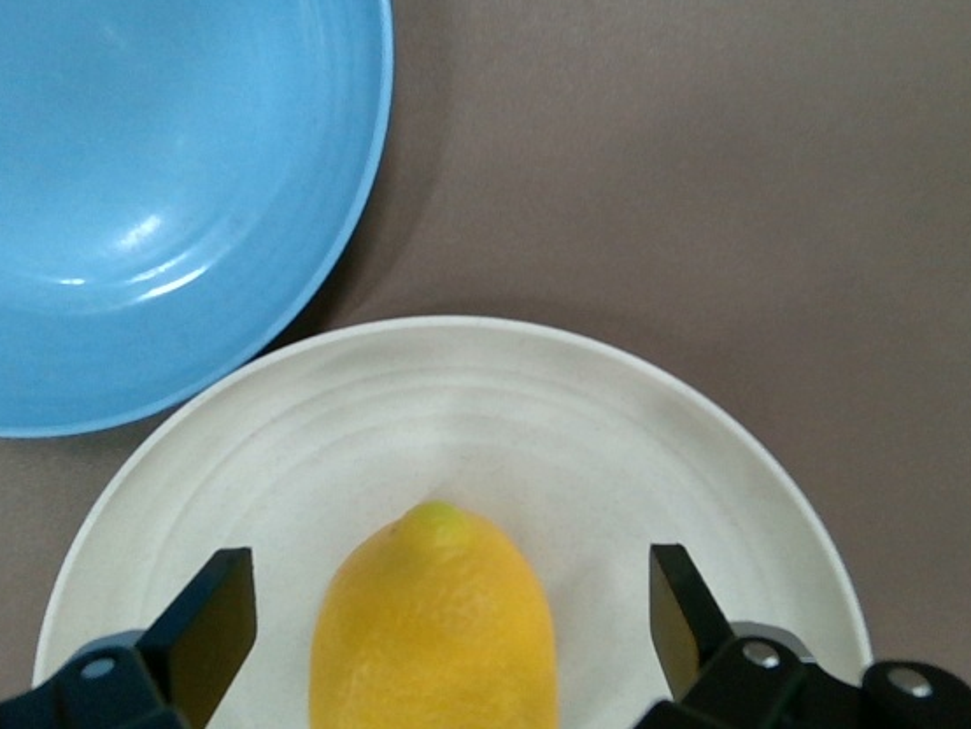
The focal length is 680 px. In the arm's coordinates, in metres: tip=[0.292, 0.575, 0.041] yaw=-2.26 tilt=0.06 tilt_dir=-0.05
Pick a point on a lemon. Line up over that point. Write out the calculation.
Lemon: at (435, 631)
Going straight down, the gripper lands at: (452, 557)
Error right in the image ~ -0.002 m
Error up in the image ~ -0.007 m
Image right, in the arm's axes = (cos(yaw), sin(yaw)) = (cos(-2.26), sin(-2.26)) = (-0.636, -0.772)
Image up, in the arm's axes = (-sin(yaw), cos(yaw)) = (0.772, -0.636)
Move = error right * image right + error up * image up = -0.002 * (-0.636, -0.772) + (-0.007) * (0.772, -0.636) = (-0.004, 0.006) m
New position = tip + move = (0.292, 0.575) + (-0.004, 0.006) = (0.288, 0.581) m
Distance to move = sqrt((-0.004)**2 + 0.006**2) = 0.007 m
Lined up before the move (within 0.02 m)? 0.007 < 0.02, so yes
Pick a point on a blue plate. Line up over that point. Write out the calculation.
Blue plate: at (163, 62)
Going straight down, the gripper lands at: (452, 557)
Error right in the image ~ -0.083 m
Error up in the image ~ 0.129 m
Image right, in the arm's axes = (cos(yaw), sin(yaw)) = (cos(-2.26), sin(-2.26)) = (-0.636, -0.772)
Image up, in the arm's axes = (-sin(yaw), cos(yaw)) = (0.772, -0.636)
Move = error right * image right + error up * image up = -0.083 * (-0.636, -0.772) + 0.129 * (0.772, -0.636) = (0.152, -0.018) m
New position = tip + move = (0.292, 0.575) + (0.152, -0.018) = (0.444, 0.557) m
Distance to move = sqrt(0.152**2 + (-0.018)**2) = 0.153 m
Lined up before the move (within 0.02 m)? 0.153 >= 0.02, so no
